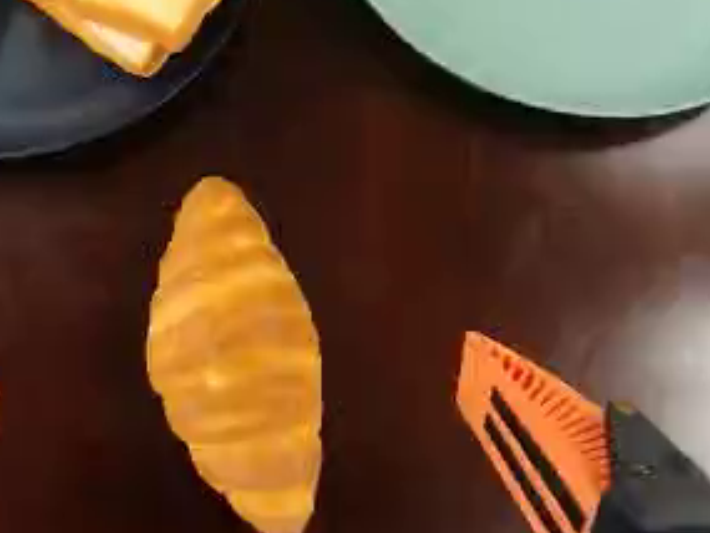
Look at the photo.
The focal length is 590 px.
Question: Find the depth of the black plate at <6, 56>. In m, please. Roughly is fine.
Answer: 0.27

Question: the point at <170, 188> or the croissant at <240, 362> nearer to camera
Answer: croissant at <240, 362>

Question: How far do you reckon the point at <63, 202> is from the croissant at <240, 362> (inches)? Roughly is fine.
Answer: 5

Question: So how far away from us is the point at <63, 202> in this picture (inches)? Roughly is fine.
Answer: 10

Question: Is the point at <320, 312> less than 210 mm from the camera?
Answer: No

